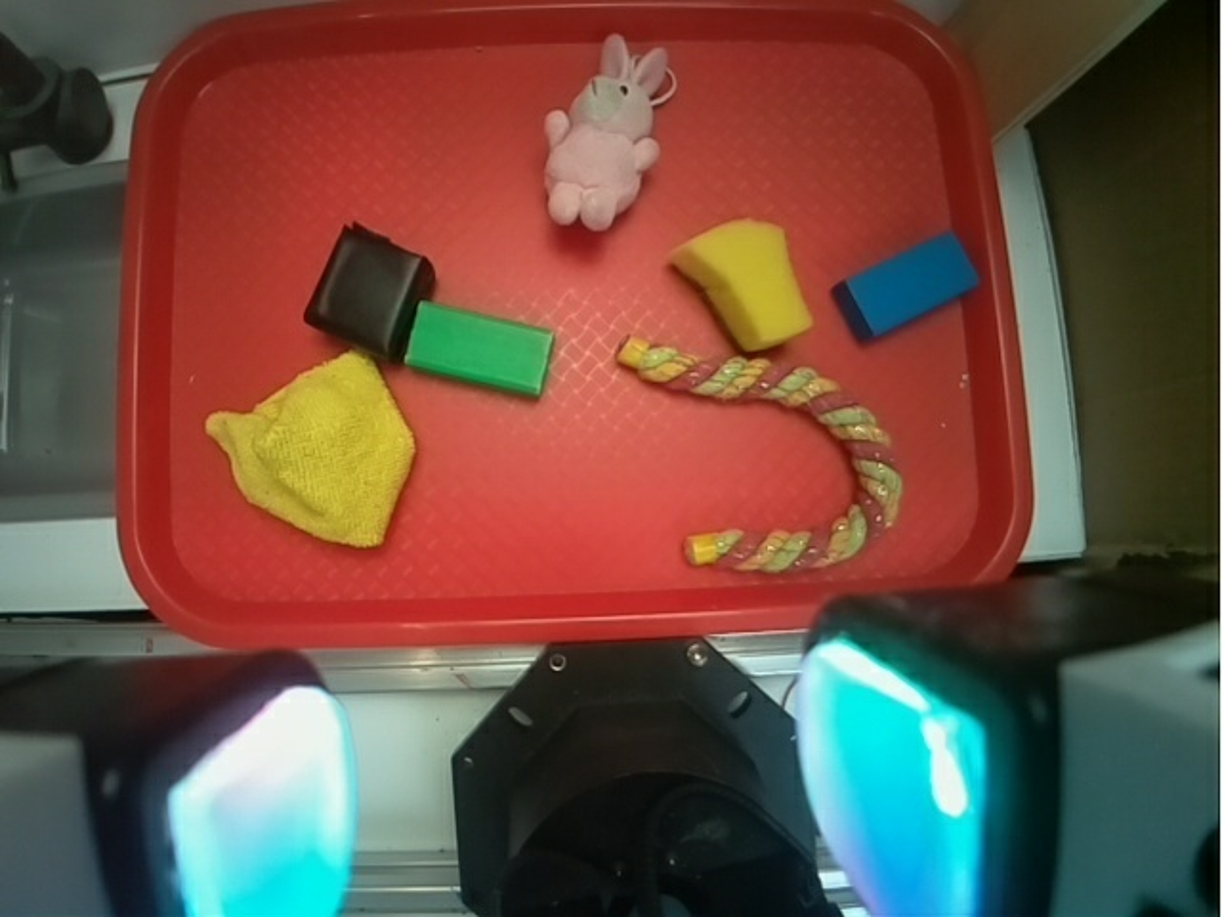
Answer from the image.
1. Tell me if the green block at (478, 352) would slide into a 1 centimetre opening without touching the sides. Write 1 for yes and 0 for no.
0
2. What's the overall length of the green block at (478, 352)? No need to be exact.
6 centimetres
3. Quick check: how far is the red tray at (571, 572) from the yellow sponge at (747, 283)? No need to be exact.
14 centimetres
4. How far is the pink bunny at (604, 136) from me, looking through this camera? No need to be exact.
26 centimetres
